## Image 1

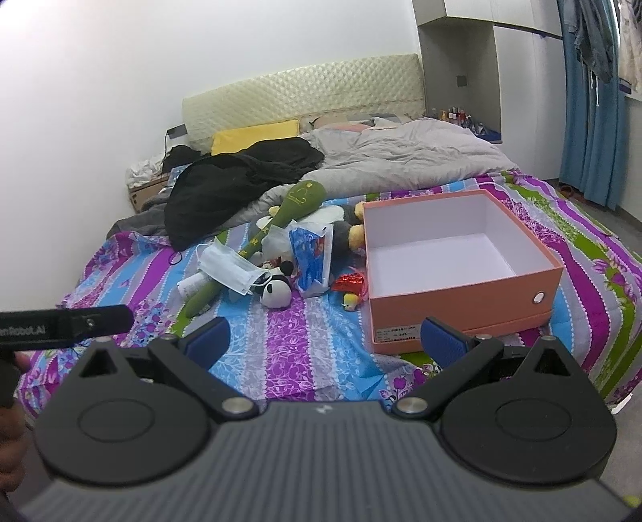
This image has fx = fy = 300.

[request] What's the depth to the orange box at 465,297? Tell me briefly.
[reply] It's roughly 37.6 centimetres from the lens.
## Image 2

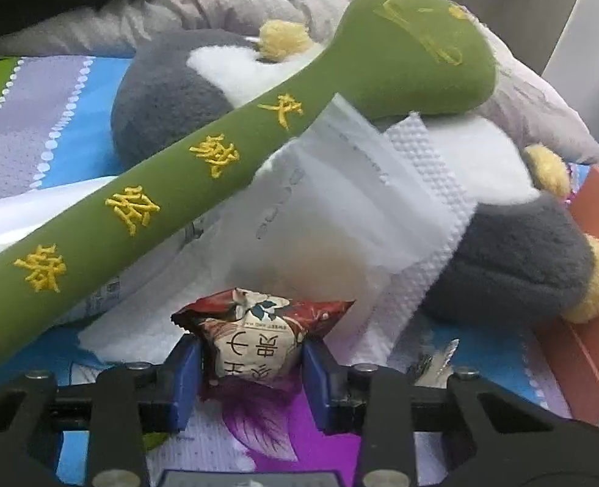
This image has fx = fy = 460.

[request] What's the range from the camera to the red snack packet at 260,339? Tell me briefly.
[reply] The red snack packet at 260,339 sits about 14.8 centimetres away.
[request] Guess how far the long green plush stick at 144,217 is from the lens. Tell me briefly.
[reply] The camera is 14.8 centimetres from the long green plush stick at 144,217.
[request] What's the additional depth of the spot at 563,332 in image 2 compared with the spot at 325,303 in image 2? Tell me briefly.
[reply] Looks like 10.9 centimetres.
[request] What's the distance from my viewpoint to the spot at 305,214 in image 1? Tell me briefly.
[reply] 70.2 centimetres or so.
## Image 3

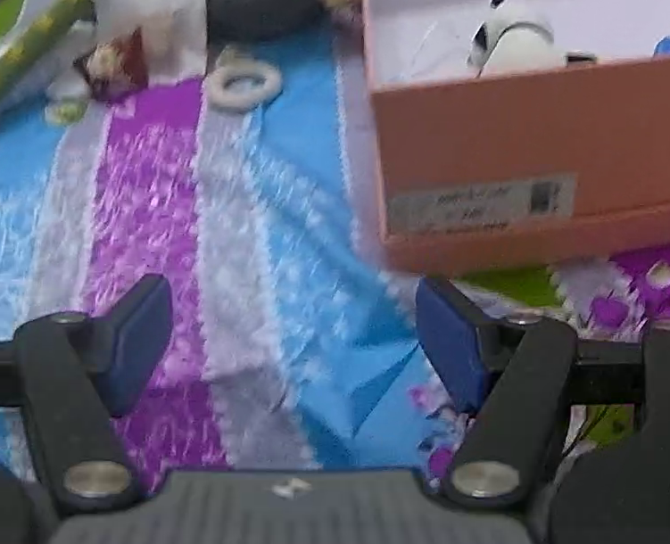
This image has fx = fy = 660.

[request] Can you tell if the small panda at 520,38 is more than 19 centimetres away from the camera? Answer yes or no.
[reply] Yes.
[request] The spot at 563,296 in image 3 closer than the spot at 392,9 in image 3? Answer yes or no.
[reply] Yes.
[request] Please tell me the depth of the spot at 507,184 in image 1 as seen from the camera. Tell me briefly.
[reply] Estimated at 88.4 centimetres.
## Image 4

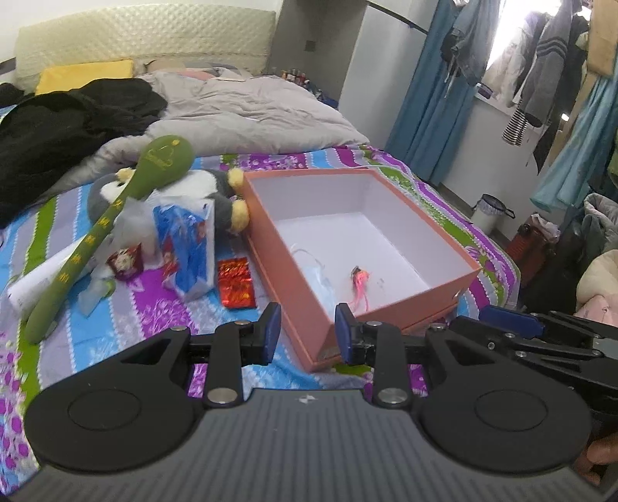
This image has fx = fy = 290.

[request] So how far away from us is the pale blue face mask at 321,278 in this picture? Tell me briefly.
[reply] Looks like 50.3 centimetres.
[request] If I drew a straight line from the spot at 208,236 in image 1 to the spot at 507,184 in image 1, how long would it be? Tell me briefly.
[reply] Looks like 102.9 centimetres.
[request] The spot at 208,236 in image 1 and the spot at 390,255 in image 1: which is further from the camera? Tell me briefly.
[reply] The spot at 208,236 in image 1.
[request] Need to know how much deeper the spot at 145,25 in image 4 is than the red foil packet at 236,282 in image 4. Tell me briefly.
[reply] About 73.6 centimetres further away.
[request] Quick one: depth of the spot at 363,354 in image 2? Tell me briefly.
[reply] About 21.8 centimetres from the camera.
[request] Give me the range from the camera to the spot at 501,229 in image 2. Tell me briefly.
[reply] About 21.0 centimetres.
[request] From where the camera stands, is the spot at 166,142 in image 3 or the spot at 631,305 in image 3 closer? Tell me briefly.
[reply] The spot at 631,305 in image 3, it seems.
